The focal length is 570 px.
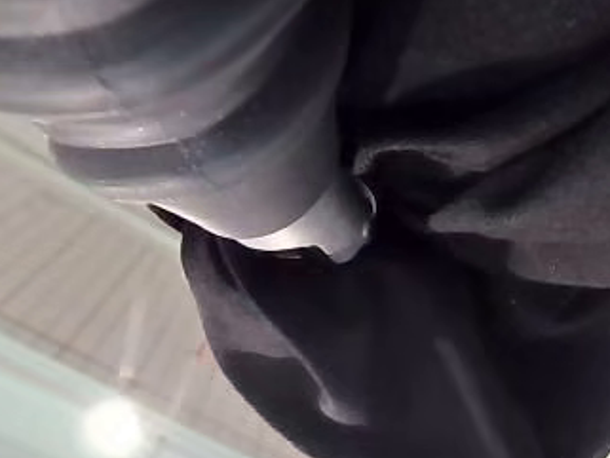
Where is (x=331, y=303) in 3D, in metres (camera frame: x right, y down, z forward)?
(0.005, 0.013, 0.105)

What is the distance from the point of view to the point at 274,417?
110 mm

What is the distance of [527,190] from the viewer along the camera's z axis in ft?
0.28

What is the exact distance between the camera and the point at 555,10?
0.08 m

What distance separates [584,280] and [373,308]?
0.04m

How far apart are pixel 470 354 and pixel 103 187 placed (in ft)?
0.24

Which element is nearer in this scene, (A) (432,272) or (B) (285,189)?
(B) (285,189)

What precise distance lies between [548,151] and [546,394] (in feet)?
0.17

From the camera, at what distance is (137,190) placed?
0.224 ft

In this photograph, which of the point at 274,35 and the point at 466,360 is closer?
the point at 274,35

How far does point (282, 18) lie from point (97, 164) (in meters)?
0.03

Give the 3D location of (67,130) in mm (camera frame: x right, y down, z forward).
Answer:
(-25, -11, 61)

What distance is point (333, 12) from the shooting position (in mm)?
72

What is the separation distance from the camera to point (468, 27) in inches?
3.09

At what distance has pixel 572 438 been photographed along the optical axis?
0.11 meters

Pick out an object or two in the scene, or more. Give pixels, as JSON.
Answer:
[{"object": "dark cloth", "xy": [512, 329]}]

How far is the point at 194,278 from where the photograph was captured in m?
0.11
